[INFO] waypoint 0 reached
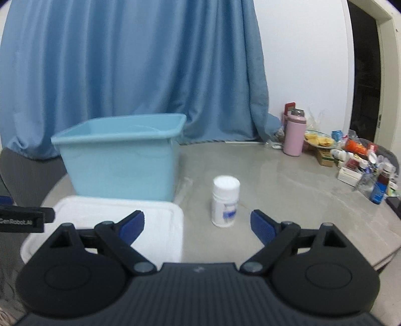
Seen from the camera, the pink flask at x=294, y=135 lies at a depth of 66.2 centimeters.
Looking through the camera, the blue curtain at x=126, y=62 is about 68.9 centimeters away.
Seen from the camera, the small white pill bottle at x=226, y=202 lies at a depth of 31.9 centimeters.
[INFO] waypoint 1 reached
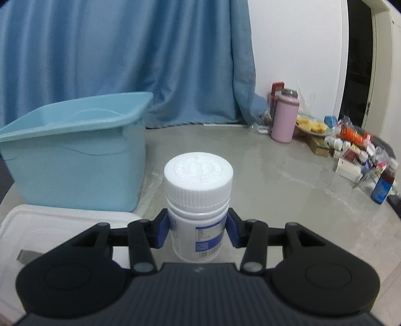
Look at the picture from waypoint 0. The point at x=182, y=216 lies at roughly 35.6 centimeters from the camera.
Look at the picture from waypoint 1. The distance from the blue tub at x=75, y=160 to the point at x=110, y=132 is 7.5 centimeters.
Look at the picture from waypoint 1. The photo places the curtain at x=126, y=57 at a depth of 51.5 centimeters.
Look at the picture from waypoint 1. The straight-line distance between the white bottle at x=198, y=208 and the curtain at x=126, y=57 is 62.1 centimeters.
